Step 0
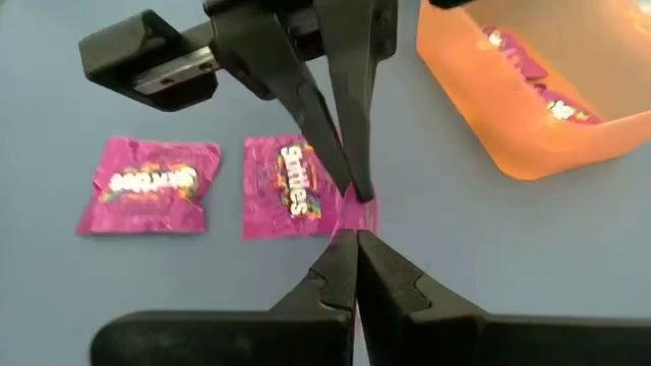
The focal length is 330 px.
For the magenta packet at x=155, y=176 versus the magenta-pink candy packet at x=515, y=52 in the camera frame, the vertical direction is down.
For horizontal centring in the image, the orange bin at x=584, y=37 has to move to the left.
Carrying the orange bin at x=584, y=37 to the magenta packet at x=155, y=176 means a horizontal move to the left in the frame.
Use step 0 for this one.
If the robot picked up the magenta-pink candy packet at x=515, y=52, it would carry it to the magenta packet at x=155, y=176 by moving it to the left in the frame.
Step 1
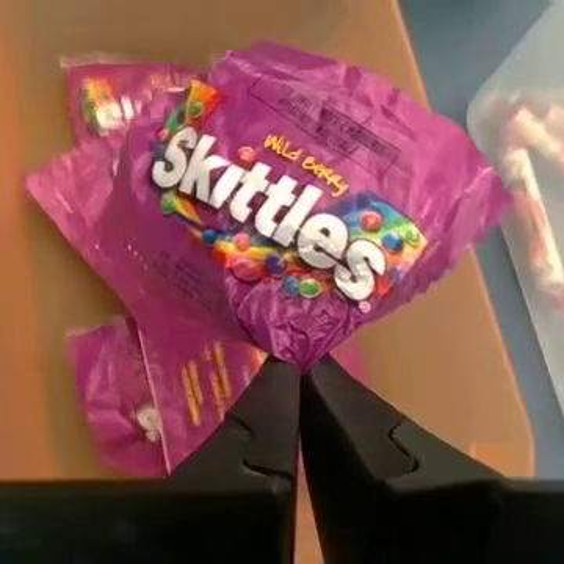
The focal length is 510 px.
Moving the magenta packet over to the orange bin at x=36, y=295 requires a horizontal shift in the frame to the left.
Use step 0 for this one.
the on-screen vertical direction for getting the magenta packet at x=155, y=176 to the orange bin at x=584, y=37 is up
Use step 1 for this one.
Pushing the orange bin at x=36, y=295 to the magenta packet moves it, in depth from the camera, closer
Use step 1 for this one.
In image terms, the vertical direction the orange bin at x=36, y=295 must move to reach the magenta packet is up.
